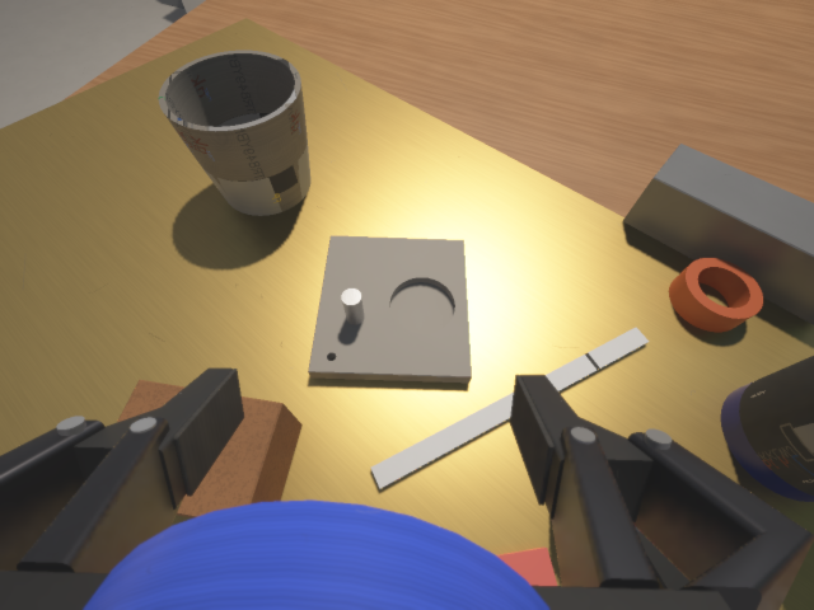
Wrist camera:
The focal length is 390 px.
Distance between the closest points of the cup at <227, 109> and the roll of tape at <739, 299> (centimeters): 27.6
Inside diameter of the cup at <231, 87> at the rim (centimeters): 8.1
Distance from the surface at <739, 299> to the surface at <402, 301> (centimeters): 22.5
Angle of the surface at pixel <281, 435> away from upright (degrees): 0
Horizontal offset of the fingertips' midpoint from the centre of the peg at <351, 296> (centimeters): 8.9
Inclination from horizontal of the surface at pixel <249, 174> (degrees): 83
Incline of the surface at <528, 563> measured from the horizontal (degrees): 0
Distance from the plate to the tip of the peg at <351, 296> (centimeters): 2.5
